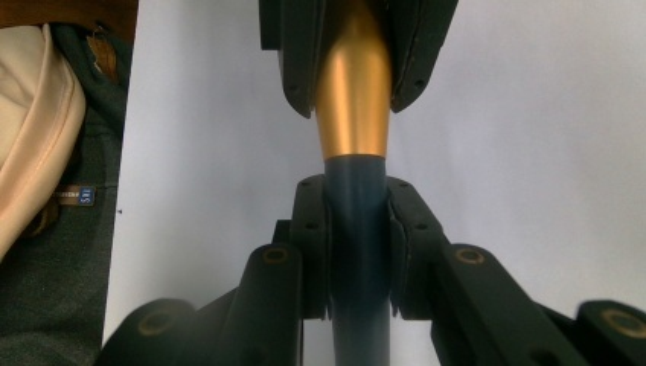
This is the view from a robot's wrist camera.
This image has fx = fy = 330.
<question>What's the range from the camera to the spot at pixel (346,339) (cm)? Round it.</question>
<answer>Close to 8 cm.</answer>
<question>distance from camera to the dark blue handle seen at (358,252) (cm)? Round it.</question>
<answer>I'd estimate 8 cm.</answer>
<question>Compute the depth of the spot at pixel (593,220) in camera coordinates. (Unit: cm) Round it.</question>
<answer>Its depth is about 14 cm.</answer>
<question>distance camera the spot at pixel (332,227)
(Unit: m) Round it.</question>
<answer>The camera is 0.08 m from the spot at pixel (332,227).</answer>
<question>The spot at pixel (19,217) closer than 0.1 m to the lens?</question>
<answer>Nope.</answer>
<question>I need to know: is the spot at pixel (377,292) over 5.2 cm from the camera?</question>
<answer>Yep.</answer>
